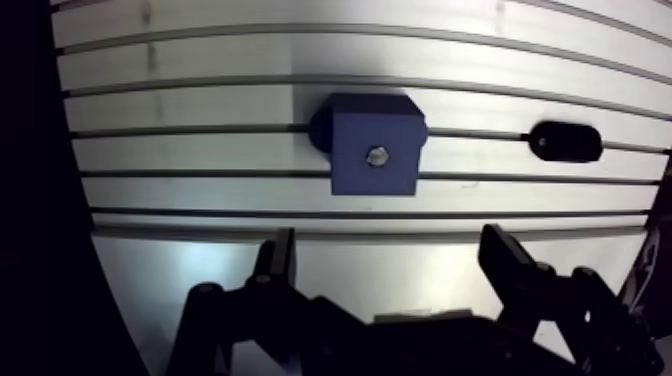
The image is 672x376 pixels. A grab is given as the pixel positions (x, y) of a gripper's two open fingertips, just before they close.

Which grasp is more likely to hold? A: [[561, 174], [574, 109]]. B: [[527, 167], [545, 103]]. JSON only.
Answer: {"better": "A", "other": "slips"}

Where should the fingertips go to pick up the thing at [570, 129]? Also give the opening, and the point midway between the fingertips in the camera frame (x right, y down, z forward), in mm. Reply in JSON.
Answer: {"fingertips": [[563, 166], [568, 117]], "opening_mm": 60, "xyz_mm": [279, -56, 371]}

